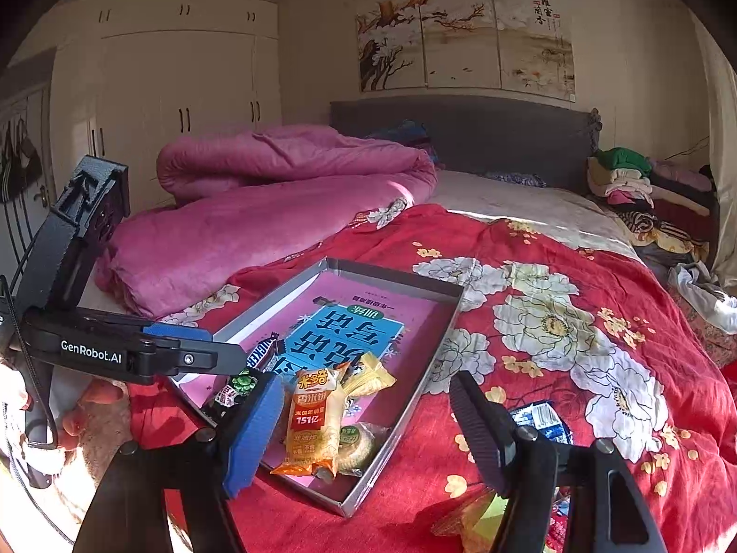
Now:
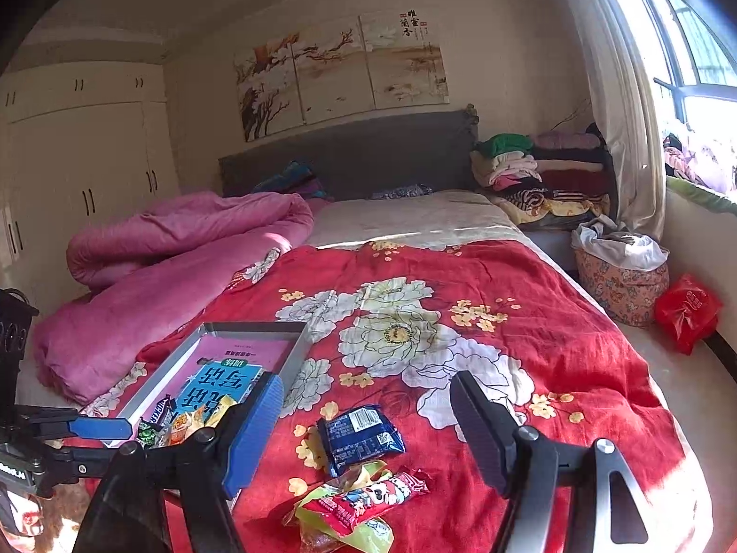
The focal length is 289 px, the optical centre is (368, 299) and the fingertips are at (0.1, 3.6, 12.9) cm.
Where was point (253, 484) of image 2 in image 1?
[394, 474]
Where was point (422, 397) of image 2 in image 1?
[590, 402]
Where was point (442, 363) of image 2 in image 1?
[605, 370]
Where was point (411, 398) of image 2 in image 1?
[580, 400]
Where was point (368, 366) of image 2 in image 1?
[532, 353]
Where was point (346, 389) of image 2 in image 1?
[513, 375]
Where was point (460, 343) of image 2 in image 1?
[618, 353]
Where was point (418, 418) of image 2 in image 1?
[584, 424]
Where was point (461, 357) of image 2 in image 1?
[620, 368]
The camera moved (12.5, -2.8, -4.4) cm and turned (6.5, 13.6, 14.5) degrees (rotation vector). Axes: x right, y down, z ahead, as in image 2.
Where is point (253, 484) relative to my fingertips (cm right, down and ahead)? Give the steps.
Match in image 1: (394, 474)
Lens distortion: too large to triangulate
Depth ≈ 22.1 cm
Right of the camera ≈ -11.1 cm
Down from the camera ≈ 17.8 cm
Offset = (right, down, depth) - fingertips = (-11.1, 17.8, 22.1) - (0.1, 3.6, 12.9) = (-11.2, 14.2, 9.2) cm
Between the fingers? no
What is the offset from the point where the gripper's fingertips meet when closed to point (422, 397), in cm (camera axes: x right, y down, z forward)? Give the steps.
Match in image 1: (590, 402)
Lens distortion: too large to triangulate
Depth ≈ 28.3 cm
Right of the camera ≈ 5.5 cm
Down from the camera ≈ 10.1 cm
Offset = (right, down, depth) - fingertips = (5.5, 10.1, 28.3) - (0.1, 3.6, 12.9) = (5.4, 6.5, 15.4) cm
Between the fingers? no
